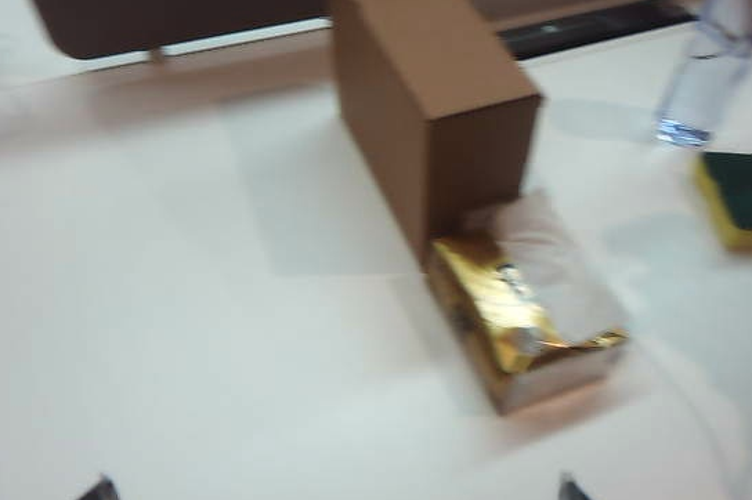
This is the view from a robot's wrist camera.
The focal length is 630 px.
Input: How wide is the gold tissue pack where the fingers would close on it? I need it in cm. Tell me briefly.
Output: Roughly 11.3cm.
